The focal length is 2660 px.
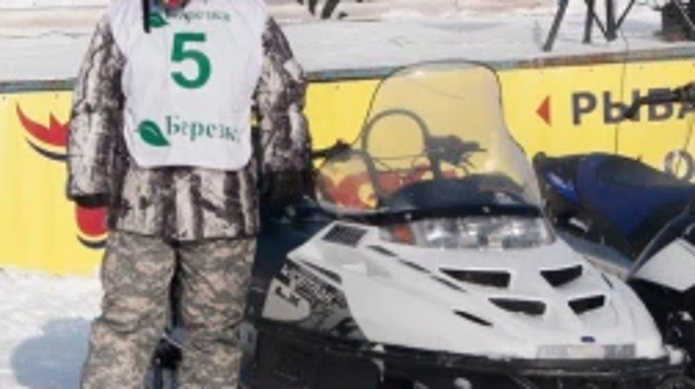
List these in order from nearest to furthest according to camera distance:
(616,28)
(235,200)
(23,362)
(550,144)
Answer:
(235,200) < (23,362) < (550,144) < (616,28)

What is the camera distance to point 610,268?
8547 millimetres

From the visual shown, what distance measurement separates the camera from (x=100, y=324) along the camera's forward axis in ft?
26.7

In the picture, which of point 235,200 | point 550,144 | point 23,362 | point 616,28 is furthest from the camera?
point 616,28

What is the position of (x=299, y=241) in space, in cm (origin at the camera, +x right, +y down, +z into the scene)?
(-15, 14, 818)

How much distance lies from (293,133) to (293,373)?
77cm

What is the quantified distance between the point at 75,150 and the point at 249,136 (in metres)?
0.53

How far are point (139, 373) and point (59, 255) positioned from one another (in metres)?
3.40

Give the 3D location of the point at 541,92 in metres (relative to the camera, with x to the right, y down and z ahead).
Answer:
(0.87, -0.46, 11.97)

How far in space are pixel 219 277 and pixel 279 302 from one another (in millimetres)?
226

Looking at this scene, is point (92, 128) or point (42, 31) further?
point (42, 31)

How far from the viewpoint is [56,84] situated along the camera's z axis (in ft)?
37.4

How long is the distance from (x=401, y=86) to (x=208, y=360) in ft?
3.33

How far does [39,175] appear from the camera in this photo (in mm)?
11410

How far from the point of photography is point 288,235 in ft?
27.0

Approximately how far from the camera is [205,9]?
26.4 ft

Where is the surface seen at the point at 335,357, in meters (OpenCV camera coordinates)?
(-0.04, 0.47, 7.62)

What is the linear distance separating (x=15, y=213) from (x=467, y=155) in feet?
12.6

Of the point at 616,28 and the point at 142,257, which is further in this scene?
the point at 616,28

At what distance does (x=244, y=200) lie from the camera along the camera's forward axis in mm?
7999

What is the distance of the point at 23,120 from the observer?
37.3 ft

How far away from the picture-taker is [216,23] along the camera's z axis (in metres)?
8.04

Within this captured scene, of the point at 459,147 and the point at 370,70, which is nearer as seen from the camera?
the point at 459,147
